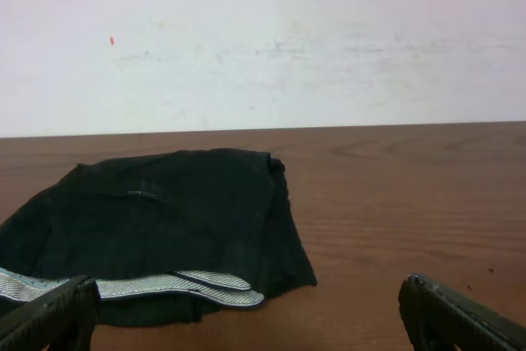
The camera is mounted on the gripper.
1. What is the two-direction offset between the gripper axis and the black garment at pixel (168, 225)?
7.4 centimetres to the left / 9.4 centimetres down
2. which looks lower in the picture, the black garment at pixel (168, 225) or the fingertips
the fingertips
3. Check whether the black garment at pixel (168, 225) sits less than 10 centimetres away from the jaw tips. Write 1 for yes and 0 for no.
0
